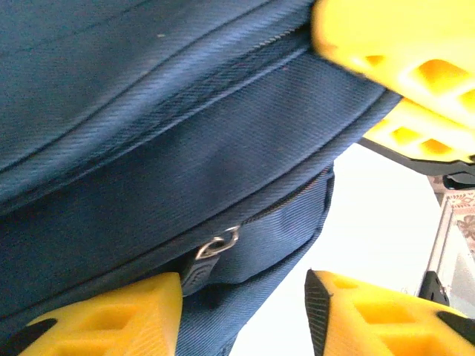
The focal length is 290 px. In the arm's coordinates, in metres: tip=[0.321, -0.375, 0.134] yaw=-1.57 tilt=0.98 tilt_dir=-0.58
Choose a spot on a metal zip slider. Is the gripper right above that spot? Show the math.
Metal zip slider: at (195, 276)
Spot straight below the gripper: (234, 283)
Gap right in the picture ≈ -0.015 m
Gap up in the picture ≈ 0.003 m
Picture right, in the arm's axes = (cos(yaw), sin(yaw)) = (cos(-1.57), sin(-1.57)) = (0.001, -1.000)
Picture up, in the arm's axes = (-sin(yaw), cos(yaw)) = (1.000, 0.001)
Move = gap right × picture right + gap up × picture up = -0.015 × (0.001, -1.000) + 0.003 × (1.000, 0.001) = (0.003, 0.015) m
New position = tip + move = (0.321, -0.375) + (0.003, 0.015) = (0.324, -0.360) m
Length of the move = √(0.003² + 0.015²) = 0.015 m
Lined up (within 0.02 m)? 0.015 < 0.02, so yes
